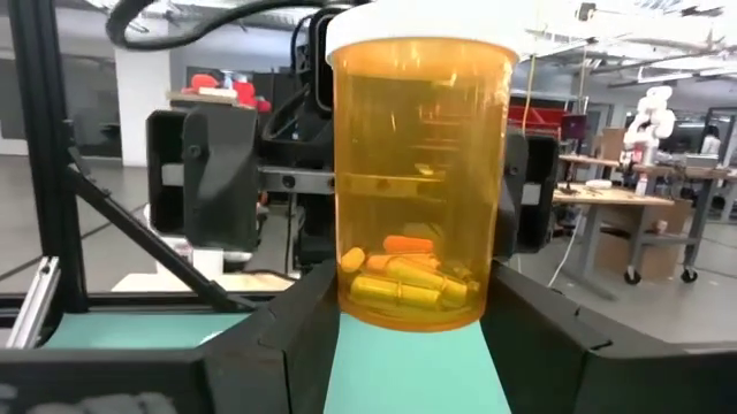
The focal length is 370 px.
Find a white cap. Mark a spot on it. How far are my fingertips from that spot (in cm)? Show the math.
Where the fingertips would meet: pixel (406, 271), depth: about 10.9 cm
White cap: pixel (477, 21), depth: about 7.3 cm
Ahead = object depth - fingertip depth = 7.3 - 10.9 = -3.6 cm
Right of the fingertips: about 1.0 cm
Down from the fingertips: about -5.5 cm
Total distance = sqrt(ahead^2 + right^2 + down^2) = sqrt((-3.6)^2 + 1.0^2 + (-5.5)^2) = 6.6 cm
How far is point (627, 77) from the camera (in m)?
4.849
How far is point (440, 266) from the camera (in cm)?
8.6
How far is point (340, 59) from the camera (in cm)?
8.3
